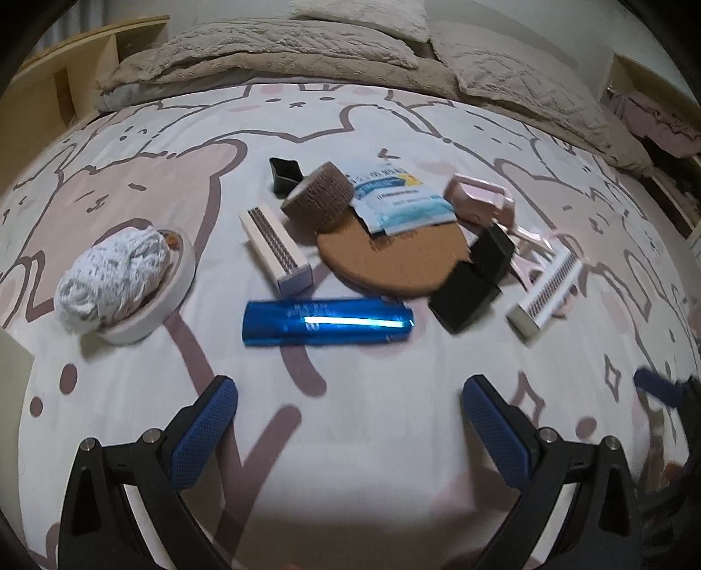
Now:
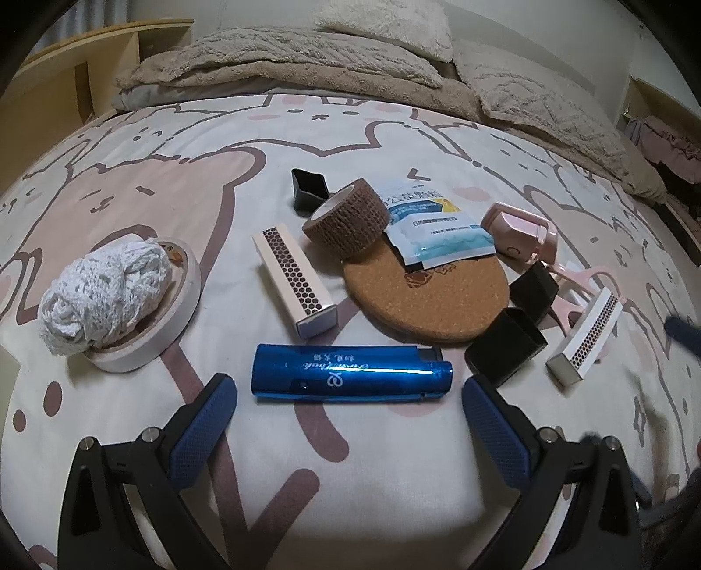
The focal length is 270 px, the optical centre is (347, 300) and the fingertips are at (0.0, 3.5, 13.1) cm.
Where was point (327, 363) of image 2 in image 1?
[306, 312]
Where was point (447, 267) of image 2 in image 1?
[408, 233]
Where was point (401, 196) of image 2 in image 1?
[368, 175]
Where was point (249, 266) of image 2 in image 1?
[236, 242]
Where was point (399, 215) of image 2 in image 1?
[365, 191]
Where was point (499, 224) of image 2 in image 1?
[458, 194]
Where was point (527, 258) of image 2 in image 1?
[488, 223]
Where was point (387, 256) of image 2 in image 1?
[354, 226]
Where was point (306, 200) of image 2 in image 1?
[283, 184]
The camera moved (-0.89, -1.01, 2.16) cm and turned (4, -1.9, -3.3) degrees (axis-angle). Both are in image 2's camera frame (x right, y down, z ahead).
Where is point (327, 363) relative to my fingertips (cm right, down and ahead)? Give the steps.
Same point in image 1: (306, 312)
Lens distortion: small
With the camera's turn undone = (306, 312) rotated by (-4, 1.9, 3.3) degrees = (314, 329)
Disparity in y = 329 − 363 = -34 px
Pixels from centre = 329 − 300 = 29 px
Depth = (focal length × move down − pixels from centre × move ahead) / disparity = (270 × (-1.01) − 29 × 2.16) / (-34) = (-272.7 − 62.64) / (-34) = -335.34 / (-34) = 9.9 cm
Right of the camera = (x − centre x) × depth / focal length = (327 − 347) × 9.9 / 270 = -0.7 cm
Down from the camera = (y − centre y) × depth / focal length = (363 − 300) × 9.9 / 270 = 2.3 cm
From the fingertips = (right, down, depth) − fingertips = (-0.7, 2.3, 9.9) − (0.0, 3.5, 13.1) = (-0.7, -1.2, -3.2) cm
Between the fingers? no
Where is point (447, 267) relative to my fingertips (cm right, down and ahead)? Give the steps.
Same point in image 1: (408, 233)
Lens distortion: small
With the camera's turn undone = (408, 233) rotated by (-4, 1.9, 3.3) degrees = (420, 256)
Disparity in x = 420 − 447 = -27 px
Pixels from centre = 420 − 347 = 73 px
Depth = (focal length × move right − pixels from centre × move ahead) / disparity = (270 × (-0.89) − 73 × 2.16) / (-27) = (-240.3 − 157.68) / (-27) = -397.98 / (-27) = 14.7 cm
Right of the camera ≈ 5.7 cm
Down from the camera ≈ -1.9 cm
From the fingertips = (right, down, depth) − fingertips = (5.7, -1.9, 14.7) − (0.0, 3.5, 13.1) = (5.7, -5.4, 1.6) cm
Between the fingers? no
